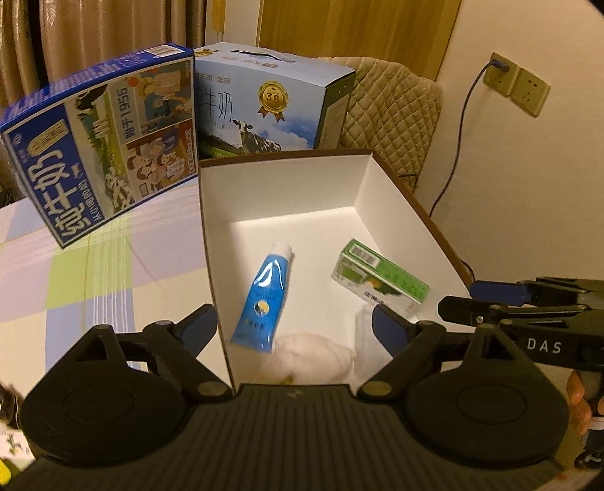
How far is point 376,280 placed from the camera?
32.3 centimetres

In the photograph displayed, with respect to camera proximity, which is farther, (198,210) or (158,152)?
(198,210)

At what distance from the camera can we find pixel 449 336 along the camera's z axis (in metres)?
0.086

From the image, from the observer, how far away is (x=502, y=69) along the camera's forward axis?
1.377 feet

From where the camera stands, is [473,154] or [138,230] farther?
[473,154]

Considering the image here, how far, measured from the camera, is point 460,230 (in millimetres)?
703

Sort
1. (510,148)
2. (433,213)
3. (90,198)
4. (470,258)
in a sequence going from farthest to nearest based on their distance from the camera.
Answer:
(433,213), (470,258), (510,148), (90,198)

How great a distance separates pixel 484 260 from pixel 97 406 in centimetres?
81.9

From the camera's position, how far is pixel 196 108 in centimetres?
41.8

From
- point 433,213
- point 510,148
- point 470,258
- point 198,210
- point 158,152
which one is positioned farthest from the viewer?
point 433,213

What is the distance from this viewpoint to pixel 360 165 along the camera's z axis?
0.400 metres

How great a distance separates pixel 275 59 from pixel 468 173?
0.570m

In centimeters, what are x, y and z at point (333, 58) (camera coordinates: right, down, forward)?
(7.3, -35.3, 46.5)

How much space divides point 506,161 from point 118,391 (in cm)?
75.2

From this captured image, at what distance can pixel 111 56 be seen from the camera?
84.3 centimetres

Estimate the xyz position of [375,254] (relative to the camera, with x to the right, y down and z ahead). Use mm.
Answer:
(97, 17, 335)

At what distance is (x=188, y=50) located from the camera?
0.991 feet

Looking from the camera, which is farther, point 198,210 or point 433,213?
point 433,213

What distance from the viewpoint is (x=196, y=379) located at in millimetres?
63

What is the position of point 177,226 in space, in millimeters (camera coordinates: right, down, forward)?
(-175, -21, 396)

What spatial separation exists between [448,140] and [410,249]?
510mm

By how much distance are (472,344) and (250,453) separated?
7.2 centimetres

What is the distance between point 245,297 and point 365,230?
21.8 centimetres
